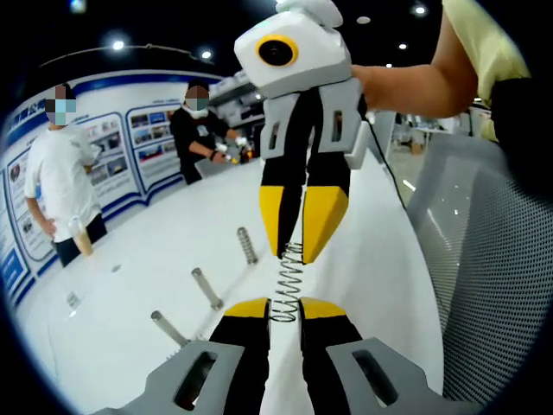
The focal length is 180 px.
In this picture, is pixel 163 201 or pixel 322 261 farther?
pixel 163 201

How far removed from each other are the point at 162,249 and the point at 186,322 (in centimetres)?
25.6

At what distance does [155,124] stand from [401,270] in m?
2.752

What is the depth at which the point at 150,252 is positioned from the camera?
1.178ft

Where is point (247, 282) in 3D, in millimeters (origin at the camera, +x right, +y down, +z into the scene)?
(-44, 93, 229)

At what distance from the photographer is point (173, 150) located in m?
2.158

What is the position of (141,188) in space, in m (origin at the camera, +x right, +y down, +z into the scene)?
(-1.703, -0.298, 1.760)

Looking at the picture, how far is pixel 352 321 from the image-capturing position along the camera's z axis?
14.4 centimetres

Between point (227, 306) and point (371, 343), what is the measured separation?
0.610ft

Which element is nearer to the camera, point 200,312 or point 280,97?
point 280,97

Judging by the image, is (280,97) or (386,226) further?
(386,226)

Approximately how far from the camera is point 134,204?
66.22 inches

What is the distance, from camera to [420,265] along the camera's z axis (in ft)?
0.570

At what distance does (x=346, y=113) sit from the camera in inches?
4.00

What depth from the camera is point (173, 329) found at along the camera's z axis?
0.127 meters

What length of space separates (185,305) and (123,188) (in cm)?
218.6

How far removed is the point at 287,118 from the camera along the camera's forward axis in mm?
127
